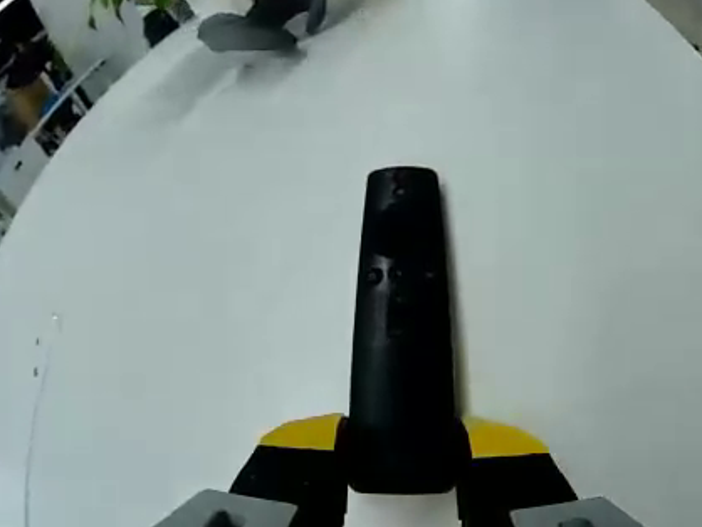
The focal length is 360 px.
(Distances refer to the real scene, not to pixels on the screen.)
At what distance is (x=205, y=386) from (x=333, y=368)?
75mm

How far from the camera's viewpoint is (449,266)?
0.164 meters

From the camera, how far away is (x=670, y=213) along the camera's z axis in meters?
0.133

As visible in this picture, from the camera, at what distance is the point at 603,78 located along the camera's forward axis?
0.646ft

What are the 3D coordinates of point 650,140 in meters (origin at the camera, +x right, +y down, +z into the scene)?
(0.191, -0.078, 0.158)

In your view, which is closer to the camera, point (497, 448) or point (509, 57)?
point (497, 448)

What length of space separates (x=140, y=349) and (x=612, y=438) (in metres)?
0.262

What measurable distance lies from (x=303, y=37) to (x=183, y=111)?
0.171 m

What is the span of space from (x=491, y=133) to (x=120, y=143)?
1.546 feet

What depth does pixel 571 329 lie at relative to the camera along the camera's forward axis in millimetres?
130

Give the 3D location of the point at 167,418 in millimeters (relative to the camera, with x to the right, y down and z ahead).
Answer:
(-108, 89, 170)

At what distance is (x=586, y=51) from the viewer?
0.219 m

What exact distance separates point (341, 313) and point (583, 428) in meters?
0.121

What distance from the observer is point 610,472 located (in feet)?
0.310

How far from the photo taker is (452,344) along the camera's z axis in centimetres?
13.8

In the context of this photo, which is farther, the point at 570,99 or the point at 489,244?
the point at 570,99

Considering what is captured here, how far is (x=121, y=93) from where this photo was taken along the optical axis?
0.579 m

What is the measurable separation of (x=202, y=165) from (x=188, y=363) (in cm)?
17.4

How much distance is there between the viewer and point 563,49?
22.8 centimetres

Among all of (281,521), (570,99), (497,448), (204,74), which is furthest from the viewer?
(204,74)

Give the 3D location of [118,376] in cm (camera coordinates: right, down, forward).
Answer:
(-16.2, 7.9, 19.7)

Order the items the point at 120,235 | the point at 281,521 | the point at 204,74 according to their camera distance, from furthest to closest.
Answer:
the point at 204,74 → the point at 120,235 → the point at 281,521

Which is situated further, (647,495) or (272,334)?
(272,334)
